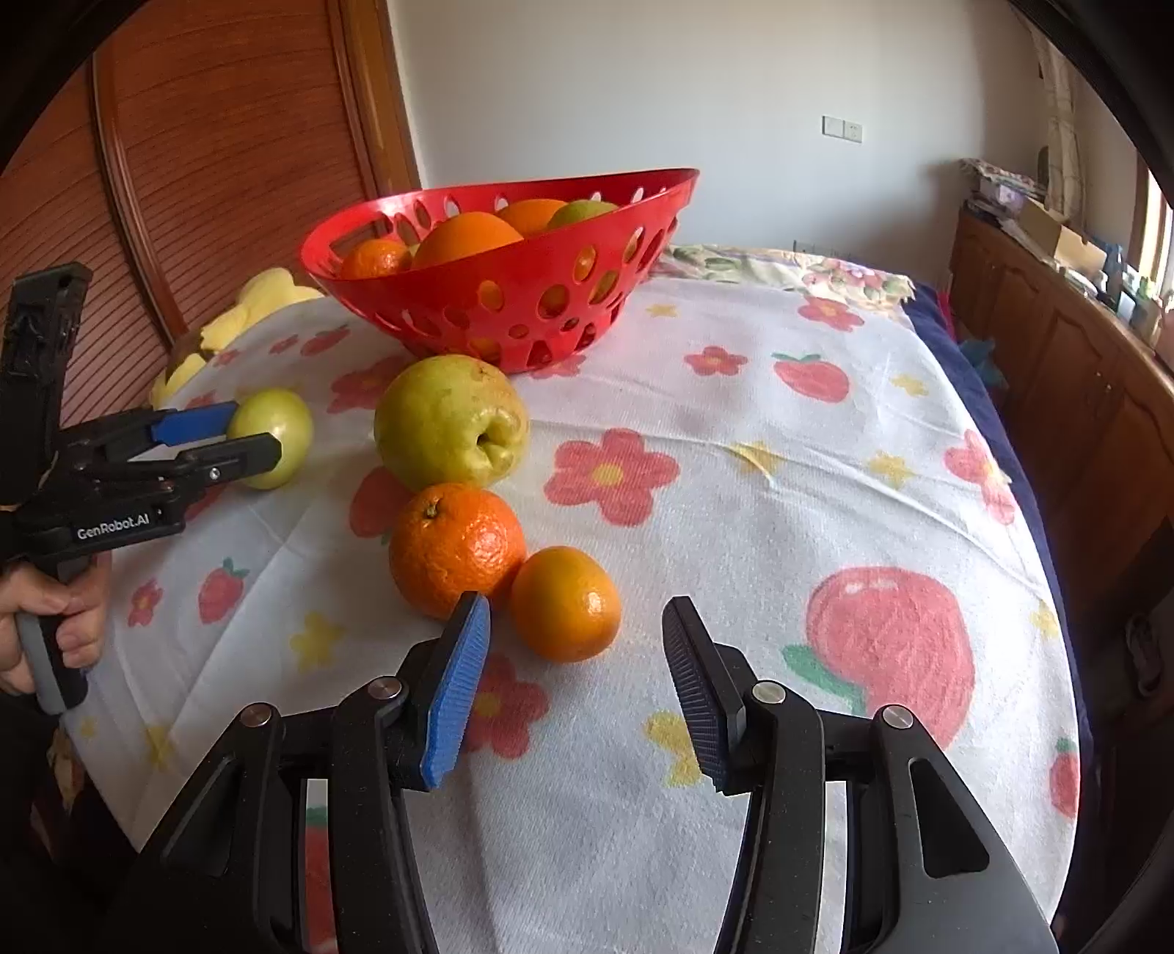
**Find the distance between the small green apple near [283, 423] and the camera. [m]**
0.194 m.

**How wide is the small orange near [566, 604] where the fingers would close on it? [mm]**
35 mm.

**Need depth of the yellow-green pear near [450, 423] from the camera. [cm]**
14.8 cm.

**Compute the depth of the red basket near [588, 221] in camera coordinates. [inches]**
6.1 in.

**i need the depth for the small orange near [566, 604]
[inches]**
4.8 in.

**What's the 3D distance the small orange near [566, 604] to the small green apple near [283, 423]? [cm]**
17.5 cm.

